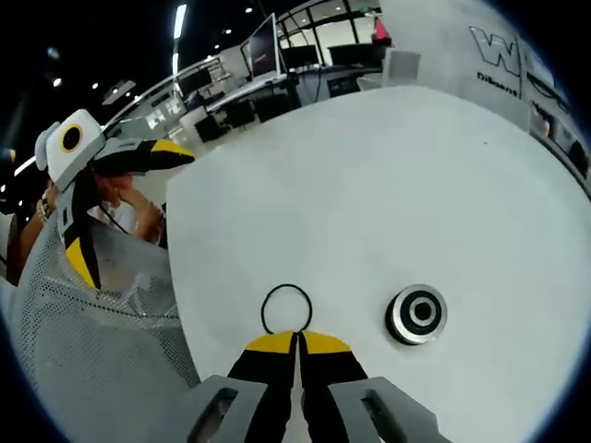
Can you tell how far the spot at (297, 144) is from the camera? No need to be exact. 327 mm
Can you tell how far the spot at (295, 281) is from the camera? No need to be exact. 161 mm
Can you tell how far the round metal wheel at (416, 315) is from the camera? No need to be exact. 101 mm
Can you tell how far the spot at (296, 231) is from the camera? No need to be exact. 195 mm
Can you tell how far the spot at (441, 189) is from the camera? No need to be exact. 184 mm
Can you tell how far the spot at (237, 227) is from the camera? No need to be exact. 220 mm
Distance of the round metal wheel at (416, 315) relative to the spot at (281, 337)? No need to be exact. 85 mm
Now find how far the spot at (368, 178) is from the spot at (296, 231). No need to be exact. 113 mm
